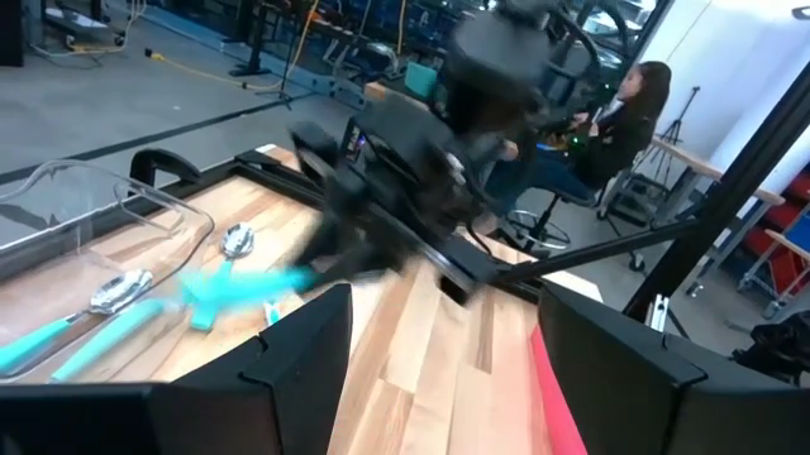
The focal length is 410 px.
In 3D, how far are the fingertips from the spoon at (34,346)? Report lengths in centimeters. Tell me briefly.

About 38.8 cm from the spoon at (34,346).

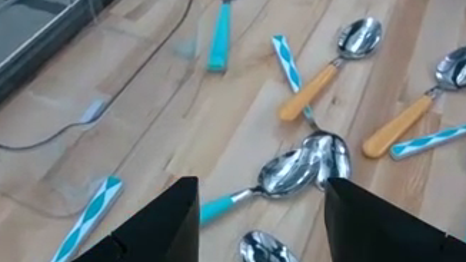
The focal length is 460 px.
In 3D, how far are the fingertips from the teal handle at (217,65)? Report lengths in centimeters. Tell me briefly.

About 38.5 cm from the teal handle at (217,65).

